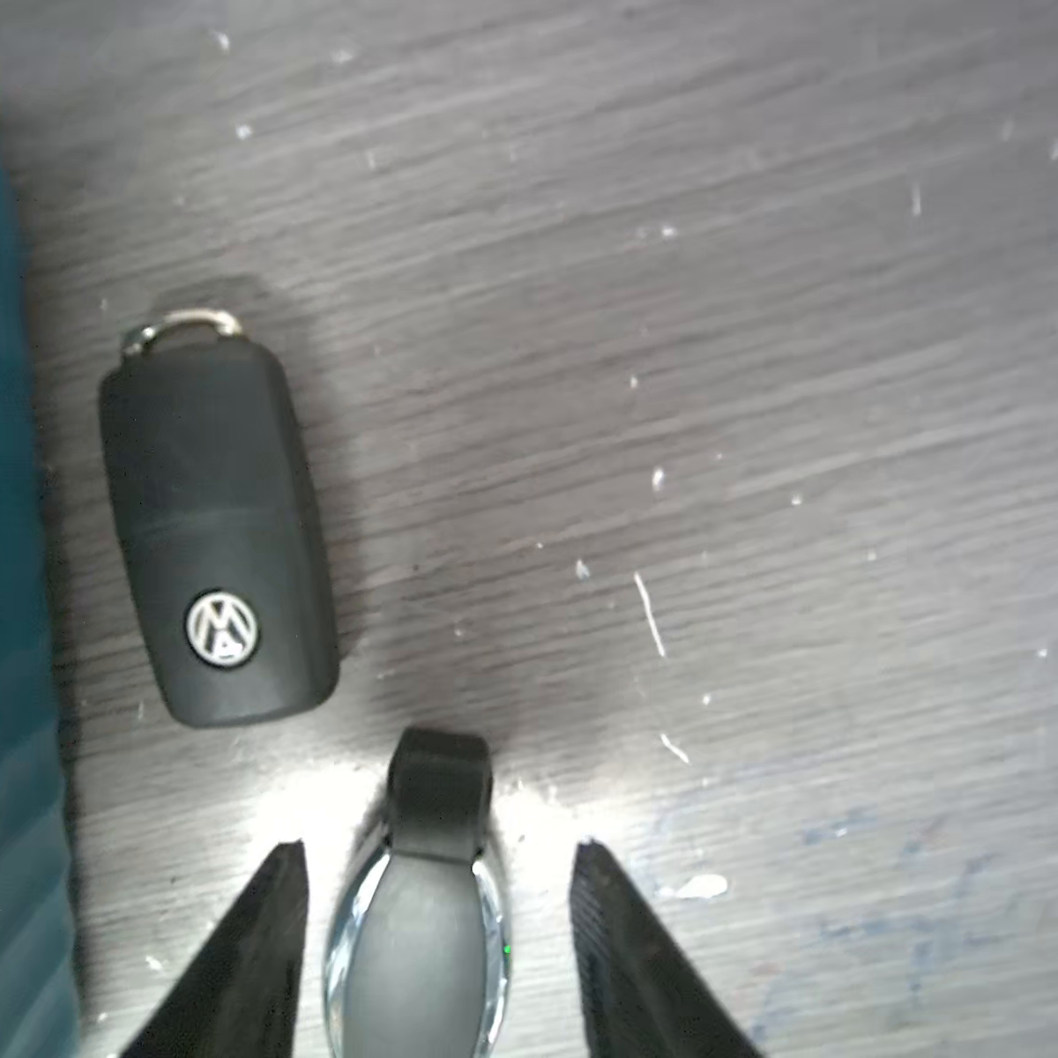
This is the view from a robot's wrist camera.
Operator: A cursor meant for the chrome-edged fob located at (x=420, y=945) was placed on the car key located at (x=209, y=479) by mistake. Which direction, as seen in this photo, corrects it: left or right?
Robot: right
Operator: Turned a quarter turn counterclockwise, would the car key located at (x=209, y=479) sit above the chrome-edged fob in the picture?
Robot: no
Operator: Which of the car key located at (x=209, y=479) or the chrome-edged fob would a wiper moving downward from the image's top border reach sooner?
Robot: the car key
